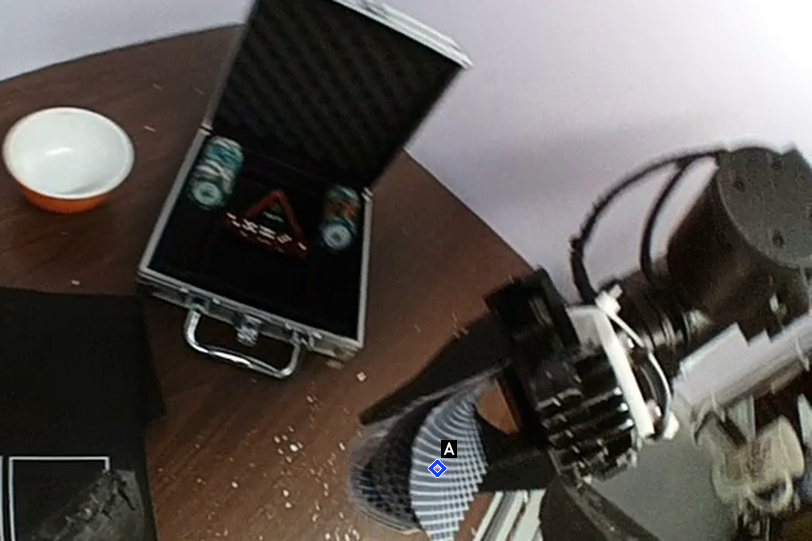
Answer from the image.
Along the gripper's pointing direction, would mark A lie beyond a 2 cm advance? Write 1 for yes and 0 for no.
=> 1
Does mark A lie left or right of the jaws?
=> Compared with the jaws, mark A is off to the right.
